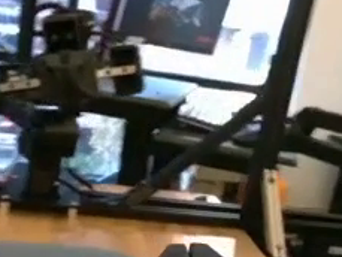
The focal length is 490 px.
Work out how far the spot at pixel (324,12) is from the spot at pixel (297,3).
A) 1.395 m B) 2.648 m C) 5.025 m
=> B
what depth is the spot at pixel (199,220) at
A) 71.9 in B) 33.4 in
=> B
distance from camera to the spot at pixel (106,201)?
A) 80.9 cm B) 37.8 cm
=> A
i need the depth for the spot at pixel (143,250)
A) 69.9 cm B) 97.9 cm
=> A
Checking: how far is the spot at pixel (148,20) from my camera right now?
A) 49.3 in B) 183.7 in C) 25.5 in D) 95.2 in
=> A
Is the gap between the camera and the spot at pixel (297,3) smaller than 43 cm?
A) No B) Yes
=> A
